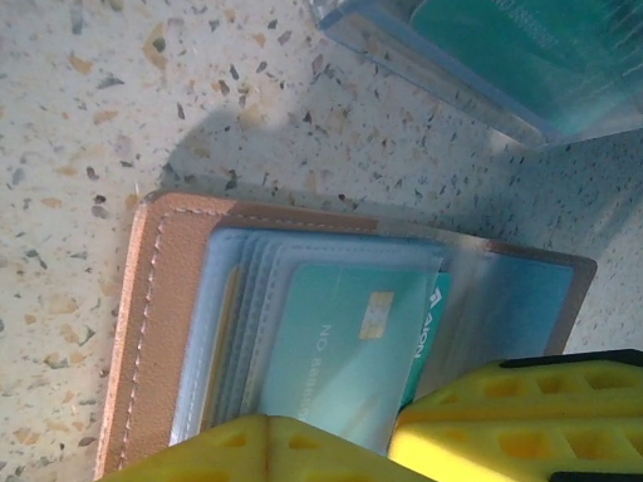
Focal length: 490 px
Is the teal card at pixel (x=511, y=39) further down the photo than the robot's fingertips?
no

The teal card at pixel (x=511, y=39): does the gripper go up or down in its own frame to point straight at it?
up

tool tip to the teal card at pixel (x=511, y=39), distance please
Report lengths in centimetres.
9.7

